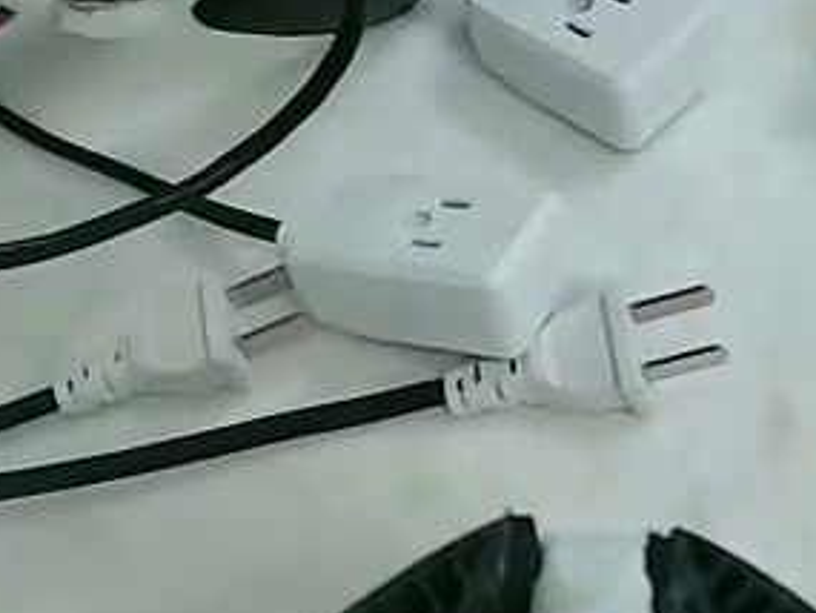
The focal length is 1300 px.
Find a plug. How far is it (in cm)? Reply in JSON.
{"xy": [602, 44], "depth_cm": 25.8}
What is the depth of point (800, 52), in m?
0.267
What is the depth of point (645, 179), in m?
0.258
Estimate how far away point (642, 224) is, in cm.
25.2
